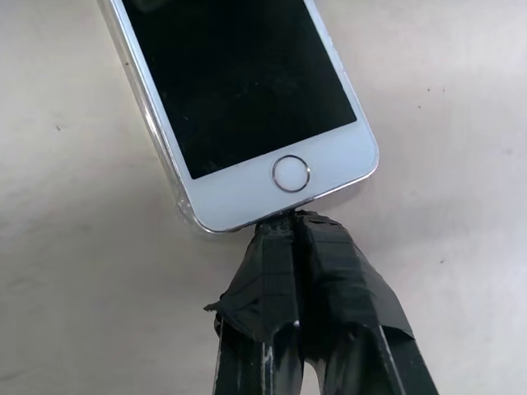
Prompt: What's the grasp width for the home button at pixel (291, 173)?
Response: 1.1 centimeters

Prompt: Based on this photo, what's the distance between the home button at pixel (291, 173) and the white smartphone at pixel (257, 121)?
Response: 1.8 centimeters

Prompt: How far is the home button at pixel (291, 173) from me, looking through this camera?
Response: 9.3 centimeters

